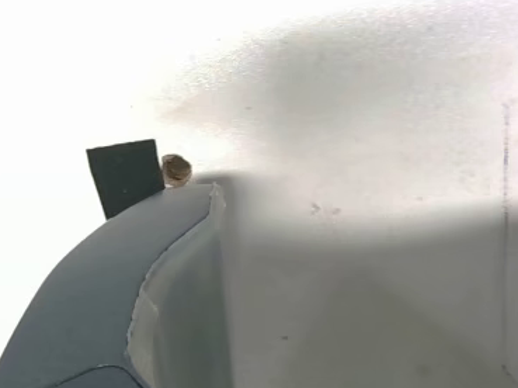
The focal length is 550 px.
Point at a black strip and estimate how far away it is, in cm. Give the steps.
Position in the image: (124, 177)
Opposite edges: (96, 184), (160, 171)
Size in pixels = √((160 − 96)² + (184 − 171)²) = 65 px
Physical size ≈ 1.9 cm
Depth = focal length × physical size ÷ size in pixels = 550 × 1.9 ÷ 65 = 16.1 cm
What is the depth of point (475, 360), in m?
0.17
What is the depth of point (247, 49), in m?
0.14
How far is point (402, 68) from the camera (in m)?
0.14
